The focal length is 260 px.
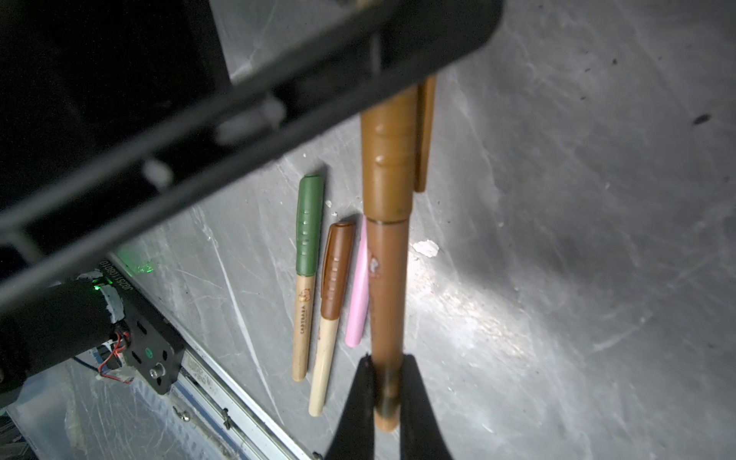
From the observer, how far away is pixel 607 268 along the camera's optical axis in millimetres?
110

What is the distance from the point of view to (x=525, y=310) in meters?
0.125

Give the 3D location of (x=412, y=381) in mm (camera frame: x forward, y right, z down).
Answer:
(78, 8, 45)

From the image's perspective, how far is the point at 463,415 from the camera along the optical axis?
0.148 meters

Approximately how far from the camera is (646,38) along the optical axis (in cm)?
9.2

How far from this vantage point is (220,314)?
0.214 m

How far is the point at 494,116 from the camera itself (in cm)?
11.5

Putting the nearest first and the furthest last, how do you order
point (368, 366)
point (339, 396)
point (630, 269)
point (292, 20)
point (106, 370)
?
point (368, 366), point (630, 269), point (292, 20), point (339, 396), point (106, 370)

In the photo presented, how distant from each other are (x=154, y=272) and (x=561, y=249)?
0.318 meters

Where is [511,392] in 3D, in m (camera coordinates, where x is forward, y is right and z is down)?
(0.135, 0.066, 0.084)

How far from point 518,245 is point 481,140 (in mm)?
49

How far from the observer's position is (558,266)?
116mm

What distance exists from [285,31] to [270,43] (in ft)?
0.041

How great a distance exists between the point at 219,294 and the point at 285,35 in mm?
185

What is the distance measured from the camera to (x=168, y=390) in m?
0.254

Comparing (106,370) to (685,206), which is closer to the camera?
(685,206)

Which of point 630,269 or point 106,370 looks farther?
point 106,370

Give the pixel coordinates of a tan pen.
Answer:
(387, 279)
